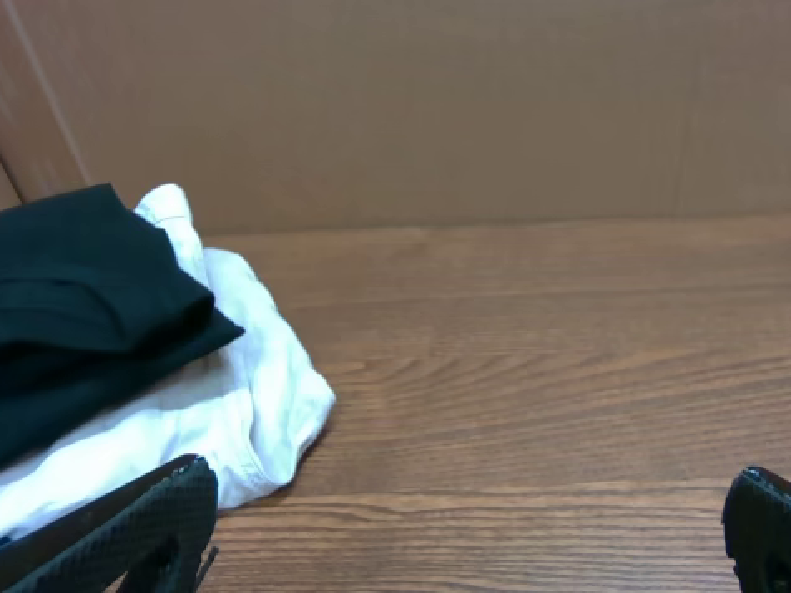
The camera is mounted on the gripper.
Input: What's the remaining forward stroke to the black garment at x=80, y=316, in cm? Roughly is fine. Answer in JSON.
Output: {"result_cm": 15}
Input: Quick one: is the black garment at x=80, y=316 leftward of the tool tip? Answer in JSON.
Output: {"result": true}
